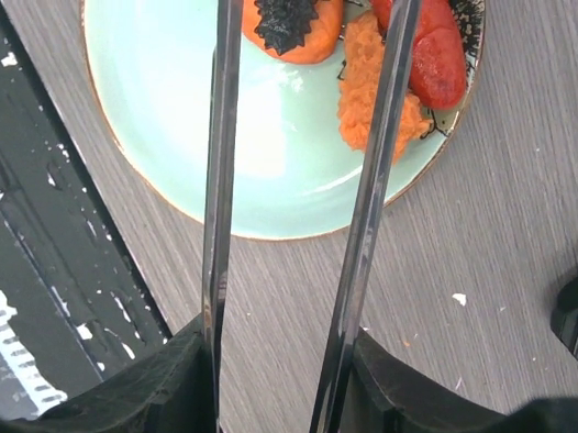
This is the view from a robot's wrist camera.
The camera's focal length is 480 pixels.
Operator: how far left-right is the pale green plate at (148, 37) relative to the hand
Give it in centimeters. No need to be exact.
Robot: Left: 7 centimeters.
Operator: distance gripper fingertips→the red sausage, in centimeters? No need to be exact.
Robot: 14 centimeters.
Operator: how far is the pale green plate in front of gripper along the direction its pointing
Give it in centimeters. No need to be exact.
Robot: 17 centimeters.
